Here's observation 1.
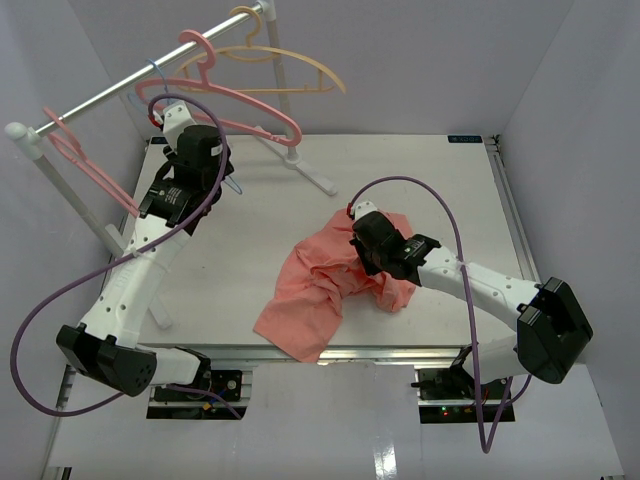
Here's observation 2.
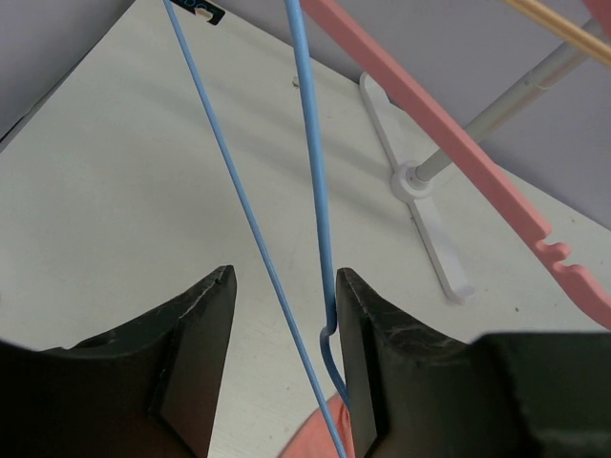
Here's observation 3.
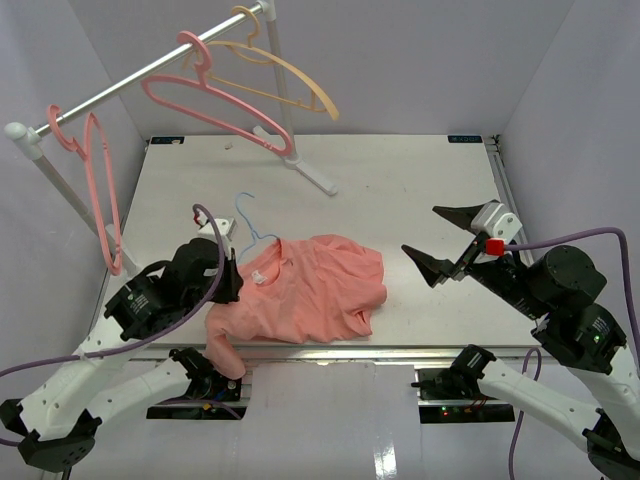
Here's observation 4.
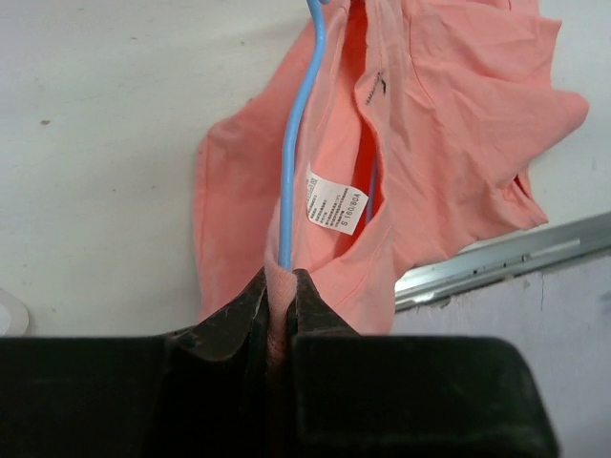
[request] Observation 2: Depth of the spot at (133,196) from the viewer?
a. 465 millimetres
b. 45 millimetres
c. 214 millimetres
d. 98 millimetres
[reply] a
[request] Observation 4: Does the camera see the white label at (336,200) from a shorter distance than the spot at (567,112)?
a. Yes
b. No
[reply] a
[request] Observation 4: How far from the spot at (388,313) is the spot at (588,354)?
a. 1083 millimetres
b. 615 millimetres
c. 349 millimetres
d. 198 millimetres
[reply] c
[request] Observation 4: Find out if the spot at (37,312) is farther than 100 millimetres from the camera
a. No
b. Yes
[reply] b
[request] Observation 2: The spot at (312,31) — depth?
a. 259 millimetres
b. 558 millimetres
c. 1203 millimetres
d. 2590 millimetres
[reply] b
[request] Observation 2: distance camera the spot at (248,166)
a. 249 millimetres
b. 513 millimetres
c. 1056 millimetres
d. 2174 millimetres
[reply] b
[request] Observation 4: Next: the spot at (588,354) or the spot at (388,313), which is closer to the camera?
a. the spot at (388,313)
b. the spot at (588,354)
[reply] a
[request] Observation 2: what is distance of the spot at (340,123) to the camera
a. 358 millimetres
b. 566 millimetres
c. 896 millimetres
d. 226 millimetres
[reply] b
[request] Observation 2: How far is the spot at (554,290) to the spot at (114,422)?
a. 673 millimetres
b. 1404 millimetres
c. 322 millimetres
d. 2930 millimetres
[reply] a
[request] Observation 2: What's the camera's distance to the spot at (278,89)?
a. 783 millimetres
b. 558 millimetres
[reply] b
